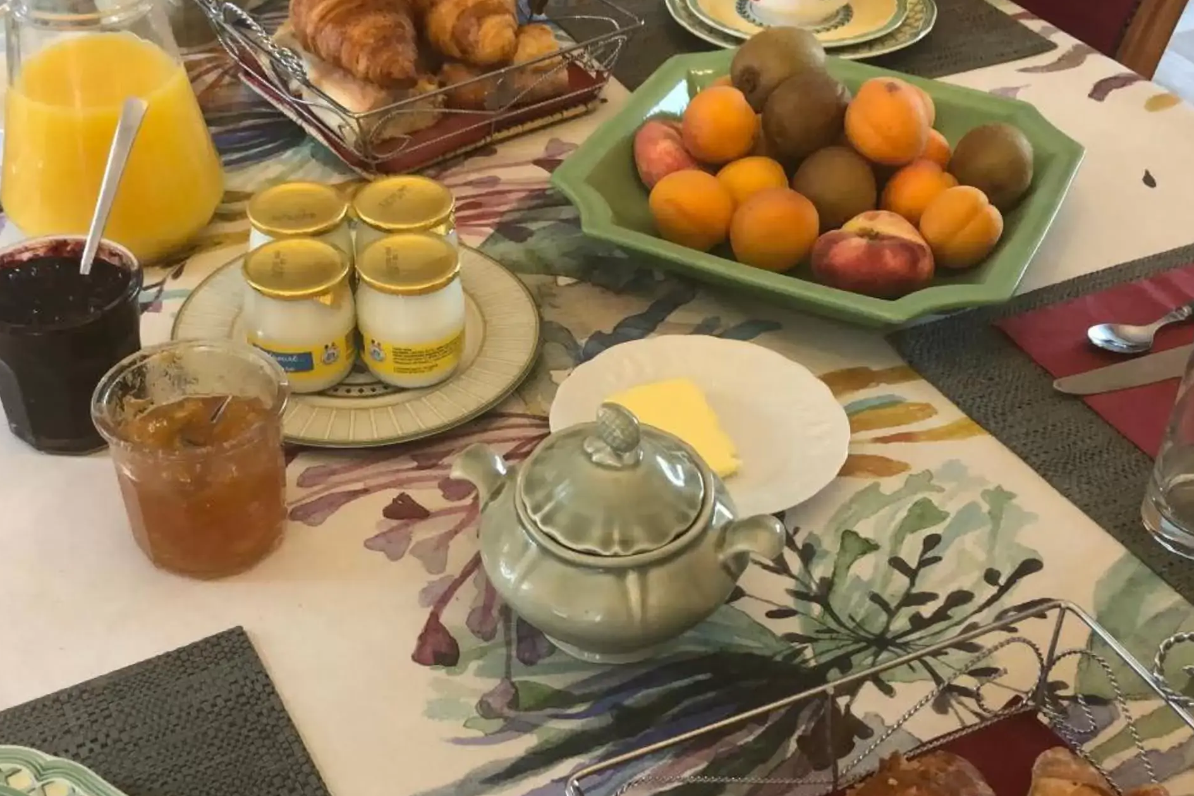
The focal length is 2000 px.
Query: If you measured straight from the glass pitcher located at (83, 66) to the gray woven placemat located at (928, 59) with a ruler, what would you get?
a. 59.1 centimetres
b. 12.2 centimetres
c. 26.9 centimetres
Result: a.
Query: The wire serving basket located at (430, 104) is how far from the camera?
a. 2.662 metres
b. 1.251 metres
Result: b.
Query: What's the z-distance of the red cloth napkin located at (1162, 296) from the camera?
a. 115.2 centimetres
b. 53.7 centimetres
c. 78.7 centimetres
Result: a.
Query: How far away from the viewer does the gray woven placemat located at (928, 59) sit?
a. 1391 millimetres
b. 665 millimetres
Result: a.
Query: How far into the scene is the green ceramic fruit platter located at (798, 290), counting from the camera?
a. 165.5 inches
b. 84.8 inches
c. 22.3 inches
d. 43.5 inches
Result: d.
